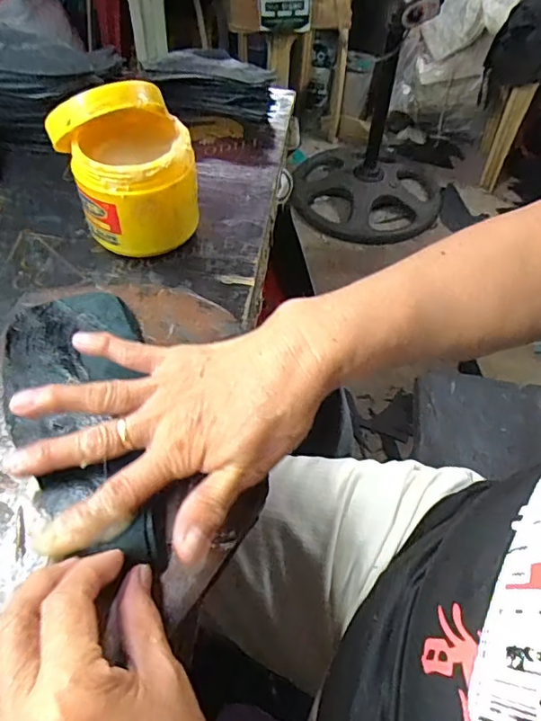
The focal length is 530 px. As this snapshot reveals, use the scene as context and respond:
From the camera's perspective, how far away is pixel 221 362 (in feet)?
0.966

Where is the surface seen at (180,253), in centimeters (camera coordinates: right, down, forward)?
(-7.8, -9.2, 45.7)

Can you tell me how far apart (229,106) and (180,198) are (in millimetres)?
234

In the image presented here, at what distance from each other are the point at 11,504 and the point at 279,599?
211 mm

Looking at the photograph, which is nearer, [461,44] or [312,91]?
[461,44]

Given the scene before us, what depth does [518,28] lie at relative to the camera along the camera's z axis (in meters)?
1.395

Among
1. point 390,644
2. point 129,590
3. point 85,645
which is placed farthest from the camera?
point 390,644

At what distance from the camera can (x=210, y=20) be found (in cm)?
172.4

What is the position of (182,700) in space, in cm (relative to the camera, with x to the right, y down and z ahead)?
(-3.5, 13.8, 21.4)

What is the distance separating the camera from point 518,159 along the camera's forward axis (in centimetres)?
180.3

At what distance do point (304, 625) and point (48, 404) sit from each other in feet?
0.835

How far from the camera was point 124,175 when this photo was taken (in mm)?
388

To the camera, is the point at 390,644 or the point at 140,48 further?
the point at 140,48

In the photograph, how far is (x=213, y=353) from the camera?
30.1 cm

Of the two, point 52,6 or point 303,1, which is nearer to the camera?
point 303,1

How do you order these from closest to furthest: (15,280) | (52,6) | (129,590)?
(129,590), (15,280), (52,6)

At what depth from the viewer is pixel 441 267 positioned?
1.004ft

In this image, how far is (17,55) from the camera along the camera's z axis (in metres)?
0.482

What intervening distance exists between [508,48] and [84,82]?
1.385 meters

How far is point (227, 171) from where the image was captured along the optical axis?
20.89 inches

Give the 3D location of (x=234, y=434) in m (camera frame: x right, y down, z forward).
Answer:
(-0.019, 0.038, 0.273)

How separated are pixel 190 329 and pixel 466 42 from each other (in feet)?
5.640

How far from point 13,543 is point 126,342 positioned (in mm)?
125
